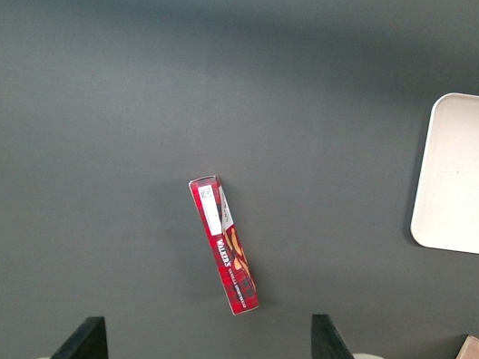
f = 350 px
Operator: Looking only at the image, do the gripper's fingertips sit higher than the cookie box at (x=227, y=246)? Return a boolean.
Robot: False.
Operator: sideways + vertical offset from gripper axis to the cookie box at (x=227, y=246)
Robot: 7 millimetres right, then 70 millimetres down.
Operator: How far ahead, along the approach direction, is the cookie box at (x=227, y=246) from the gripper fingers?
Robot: Approx. 360 millimetres.
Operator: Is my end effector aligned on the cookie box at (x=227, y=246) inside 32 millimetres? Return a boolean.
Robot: False
